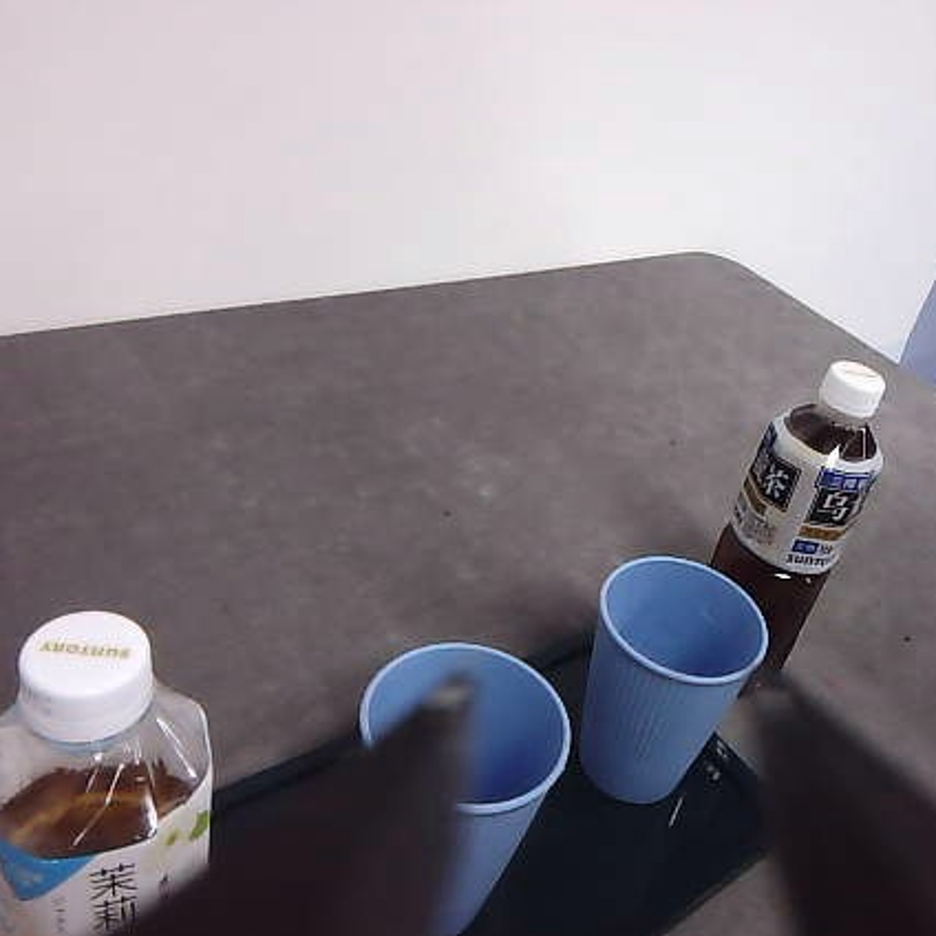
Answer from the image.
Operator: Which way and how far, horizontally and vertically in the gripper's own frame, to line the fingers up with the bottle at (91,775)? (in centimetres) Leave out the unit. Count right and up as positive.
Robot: -13.7, -9.8
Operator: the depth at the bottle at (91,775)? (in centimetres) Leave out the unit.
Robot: 26.2
